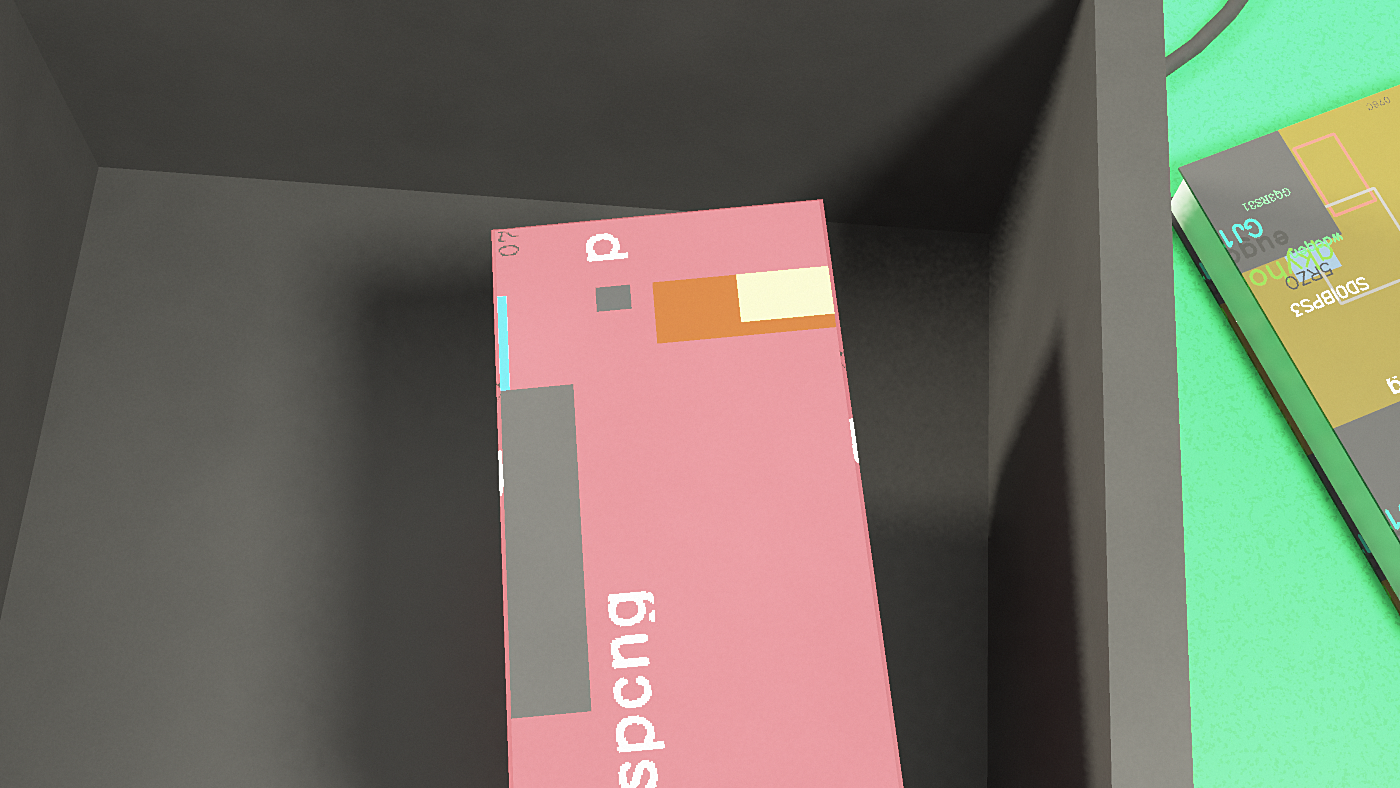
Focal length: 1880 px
Query: Depth reading at the spot at (1086,727)?
Result: Estimated at 0.34 m.
Query: I'd like the distance from the camera to the spot at (399,2).
Result: The spot at (399,2) sits about 0.41 m away.
Query: Length of the straight line joining the spot at (287,640) and the spot at (891,684)?
Result: About 0.14 m apart.
